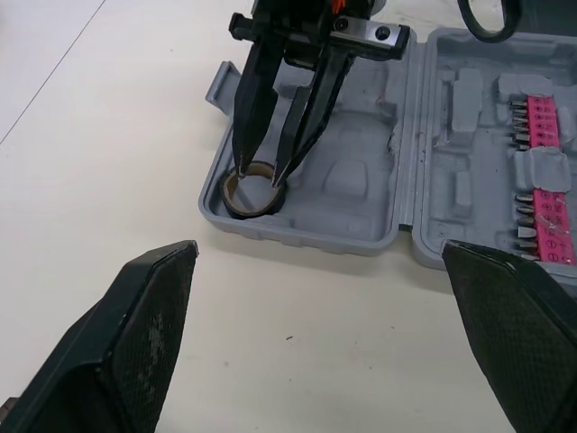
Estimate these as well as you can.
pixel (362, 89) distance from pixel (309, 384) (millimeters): 204
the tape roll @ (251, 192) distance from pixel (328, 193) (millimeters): 49
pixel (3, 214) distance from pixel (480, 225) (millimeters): 329
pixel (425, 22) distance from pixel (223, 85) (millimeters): 195
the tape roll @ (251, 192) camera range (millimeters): 229
